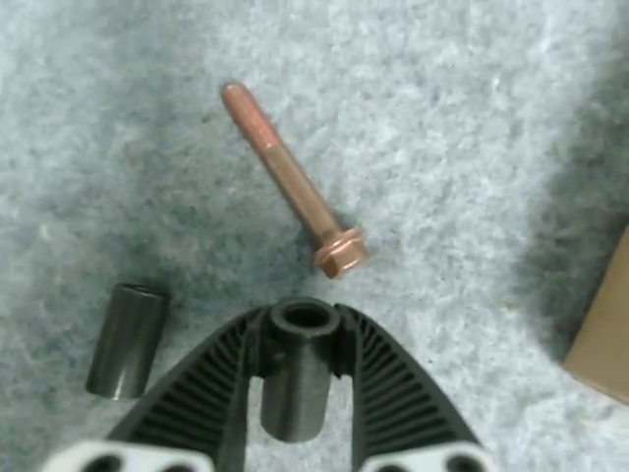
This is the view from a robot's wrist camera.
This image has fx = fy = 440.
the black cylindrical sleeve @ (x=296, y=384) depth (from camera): 11 centimeters.
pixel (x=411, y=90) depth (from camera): 15 centimeters.
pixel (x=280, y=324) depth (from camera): 11 centimeters.
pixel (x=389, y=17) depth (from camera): 15 centimeters.
